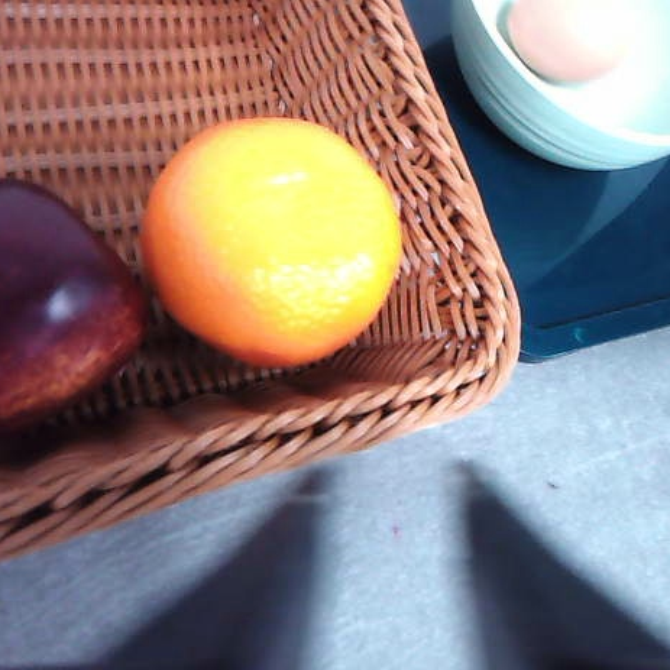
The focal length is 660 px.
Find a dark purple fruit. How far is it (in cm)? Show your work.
Pixel: (31, 311)
Opposite edges: (32, 185), (32, 423)
Size in pixels = 423 - 185 = 238 px
Actual size ≈ 5.8 cm
Depth = focal length × actual size / size in pixels = 660 × 5.8 / 238 = 16.1 cm
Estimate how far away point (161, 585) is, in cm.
20.0
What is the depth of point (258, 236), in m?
0.176
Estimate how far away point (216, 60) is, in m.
0.261
